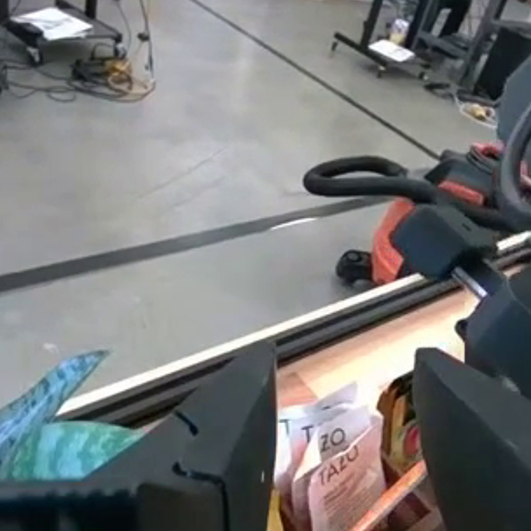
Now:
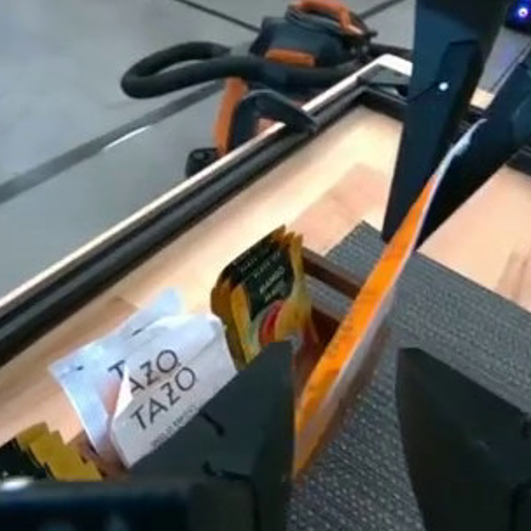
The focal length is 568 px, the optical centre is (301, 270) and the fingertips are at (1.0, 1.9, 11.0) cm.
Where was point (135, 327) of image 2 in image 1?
[326, 404]
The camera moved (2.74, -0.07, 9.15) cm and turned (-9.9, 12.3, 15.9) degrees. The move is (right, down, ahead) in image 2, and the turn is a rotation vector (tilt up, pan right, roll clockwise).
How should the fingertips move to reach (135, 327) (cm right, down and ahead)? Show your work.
Match in image 1: (326, 404)
Lens distortion: small
Corrected for the turn = (326, 404) rotated by (9.9, -12.3, -15.9) degrees = (227, 310)
Parallax in x = 227 − 135 = 92 px
Pixels from centre = 227 − 301 = -74 px
Depth = (focal length × move right − pixels from centre × move ahead) / parallax = (568 × 2.74 − (-74) × 9.15) / 92 = (1556.32 − (-677.1)) / 92 = 2233.42 / 92 = 24.3 cm
Right of the camera = (x − centre x) × depth / focal length = (135 − 301) × 24.3 / 568 = -7.1 cm
Down from the camera = (y − centre y) × depth / focal length = (327 − 270) × 24.3 / 568 = 2.4 cm
From the fingertips = (right, down, depth) − fingertips = (-7.1, 2.4, 24.3) − (1.0, 1.9, 11.0) = (-8.1, 0.5, 13.3) cm
Is that point where the fingertips would close? no
